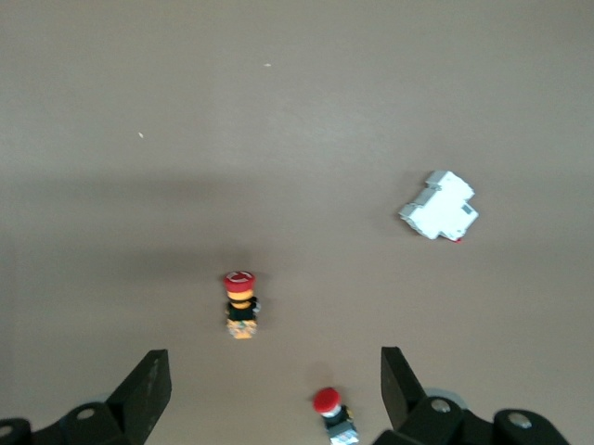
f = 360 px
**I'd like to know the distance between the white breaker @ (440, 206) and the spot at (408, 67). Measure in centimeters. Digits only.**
17.2

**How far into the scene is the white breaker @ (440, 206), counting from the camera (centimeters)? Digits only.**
42.8

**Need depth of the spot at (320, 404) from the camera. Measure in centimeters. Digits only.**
47.4

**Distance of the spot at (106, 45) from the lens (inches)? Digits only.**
15.5

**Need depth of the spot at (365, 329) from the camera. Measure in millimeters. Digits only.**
486

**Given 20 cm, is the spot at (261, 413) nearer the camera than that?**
no

